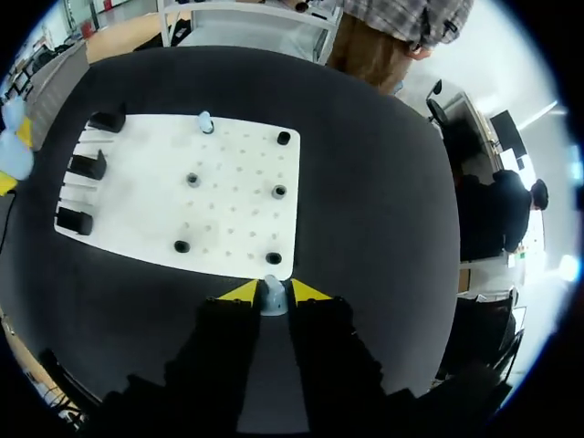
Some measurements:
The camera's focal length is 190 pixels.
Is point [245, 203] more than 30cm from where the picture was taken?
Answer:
No
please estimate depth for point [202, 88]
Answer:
20cm
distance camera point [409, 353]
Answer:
19cm
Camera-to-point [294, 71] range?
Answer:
24cm
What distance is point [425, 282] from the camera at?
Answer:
22cm
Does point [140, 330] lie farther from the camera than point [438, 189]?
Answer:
No
